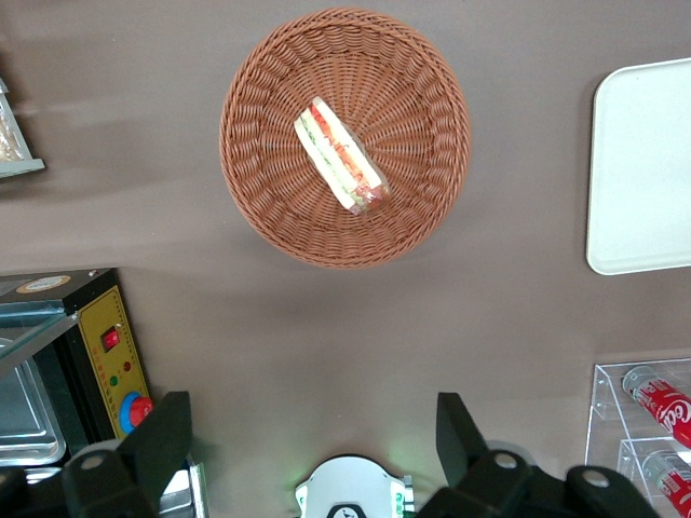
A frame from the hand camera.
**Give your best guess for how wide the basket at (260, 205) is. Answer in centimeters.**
29.1 cm

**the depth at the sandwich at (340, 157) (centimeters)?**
44.7 cm

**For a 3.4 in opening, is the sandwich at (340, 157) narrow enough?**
yes

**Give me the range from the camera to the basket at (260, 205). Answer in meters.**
0.530 m

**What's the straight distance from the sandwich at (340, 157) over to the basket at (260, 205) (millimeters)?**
138 mm

